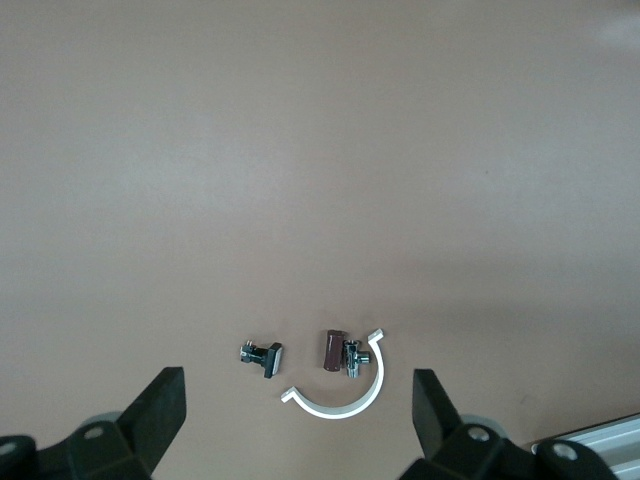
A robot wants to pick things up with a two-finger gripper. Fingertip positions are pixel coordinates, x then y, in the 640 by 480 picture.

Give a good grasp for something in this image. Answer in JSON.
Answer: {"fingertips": [[244, 370], [283, 335]]}

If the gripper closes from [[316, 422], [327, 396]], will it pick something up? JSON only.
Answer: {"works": true}

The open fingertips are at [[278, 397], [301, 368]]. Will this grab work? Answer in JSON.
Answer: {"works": false, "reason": "slips"}

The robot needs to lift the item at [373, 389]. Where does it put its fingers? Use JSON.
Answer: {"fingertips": [[344, 397], [345, 420]]}

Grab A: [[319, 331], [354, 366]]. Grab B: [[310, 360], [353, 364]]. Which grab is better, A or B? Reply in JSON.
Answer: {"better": "B", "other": "blocked"}

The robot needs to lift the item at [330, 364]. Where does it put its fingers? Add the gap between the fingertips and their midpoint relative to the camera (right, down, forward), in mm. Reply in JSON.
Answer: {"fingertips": [[320, 347], [347, 350]], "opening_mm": 45, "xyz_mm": [18, 172, 637]}

